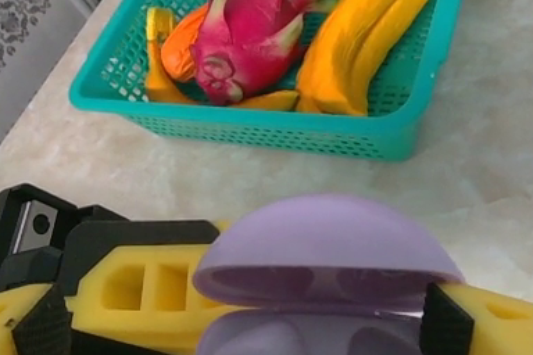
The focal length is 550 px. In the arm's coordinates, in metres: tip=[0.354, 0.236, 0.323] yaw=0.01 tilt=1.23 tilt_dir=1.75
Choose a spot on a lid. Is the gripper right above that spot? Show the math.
Lid: at (328, 253)
Spot straight below the gripper: (275, 335)
Gap right in the image: about 0.016 m
Gap up in the image: about 0.006 m
Image right, in the arm's axes = (cos(yaw), sin(yaw)) = (cos(0.01), sin(0.01)) = (1.000, 0.010)
Image up, in the arm's axes = (-sin(yaw), cos(yaw)) = (-0.010, 1.000)
Move = gap right * image right + gap up * image up = 0.016 * (1.000, 0.010) + 0.006 * (-0.010, 1.000) = (0.016, 0.006) m
New position = tip + move = (0.354, 0.236) + (0.016, 0.006) = (0.370, 0.242) m
Distance to move = sqrt(0.016^2 + 0.006^2) = 0.017 m
Lined up (within 0.02 m)? 0.017 < 0.02, so yes
